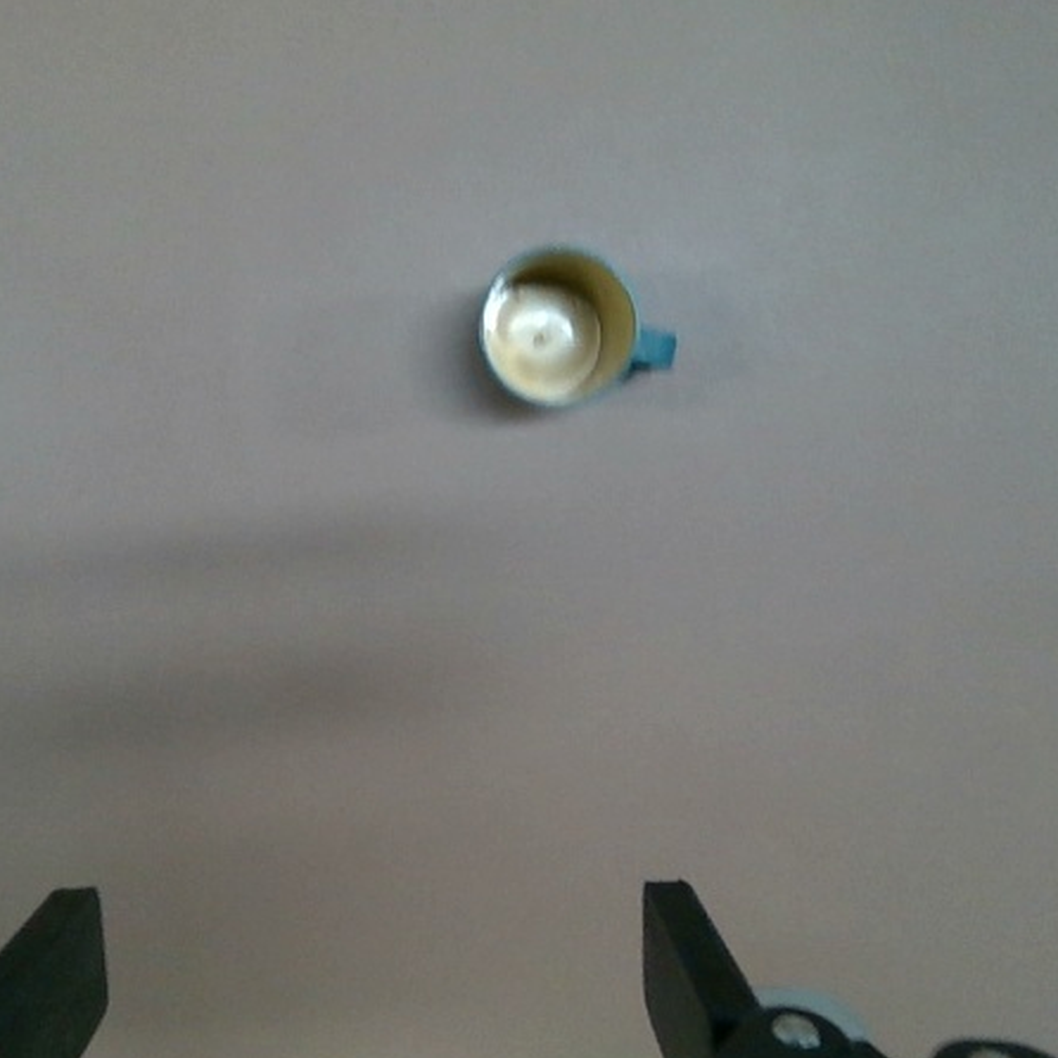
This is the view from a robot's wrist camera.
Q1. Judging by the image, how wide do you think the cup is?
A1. about 89 mm

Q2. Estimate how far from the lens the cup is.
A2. about 548 mm

